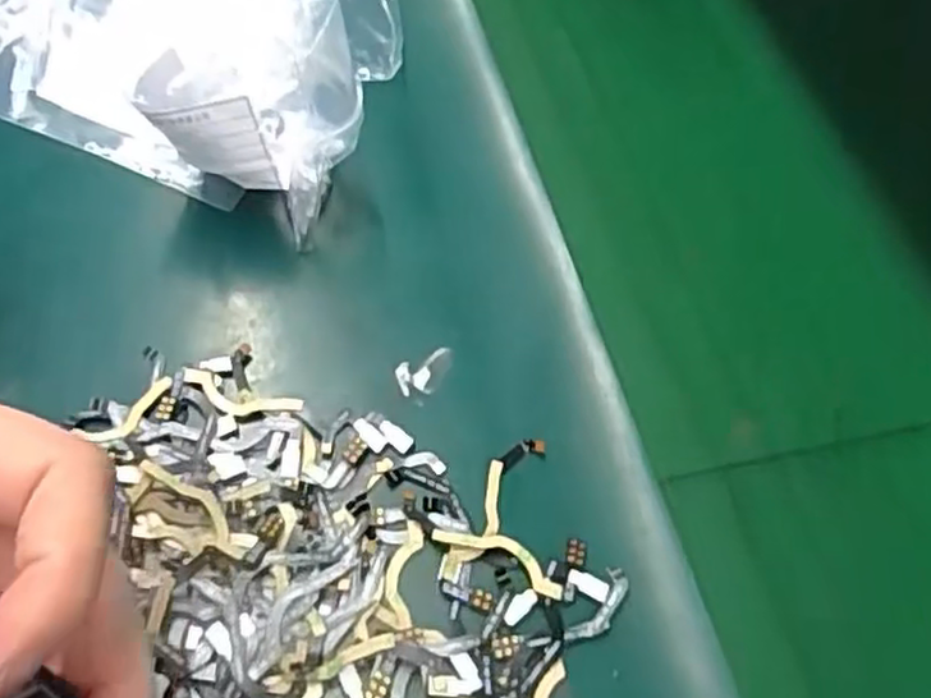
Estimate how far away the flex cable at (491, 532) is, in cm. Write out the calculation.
Edge pixels: (538, 441), (538, 597)
Real span ~ 4.4 cm
Span in pixels = 597 - 441 = 156 px
Focal length ~ 860 px
Depth = focal length * real span / span in pixels = 860 * 4.4 / 156 = 24.3 cm
